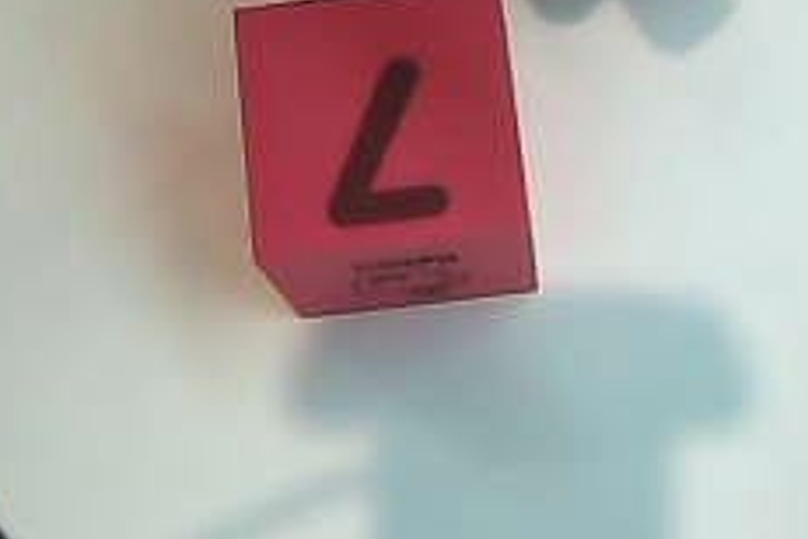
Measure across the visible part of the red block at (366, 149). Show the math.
Actual size ≈ 5.0 cm
Endpoints: (246, 165), (516, 131)
Size in the image = √((516 - 246)² + (165 - 131)²) = 272 px
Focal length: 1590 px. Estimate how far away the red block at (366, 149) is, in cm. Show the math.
Distance = focal length × actual size / size in the image = 1590 × 5.0 / 272 = 29.2 cm
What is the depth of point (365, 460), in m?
0.327
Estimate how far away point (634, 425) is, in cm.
32.2
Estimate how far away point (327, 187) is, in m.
0.289
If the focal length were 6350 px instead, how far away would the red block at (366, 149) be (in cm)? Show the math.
Distance = focal length × actual size / size in the image = 6350 × 5.0 / 272 = 116.7 cm
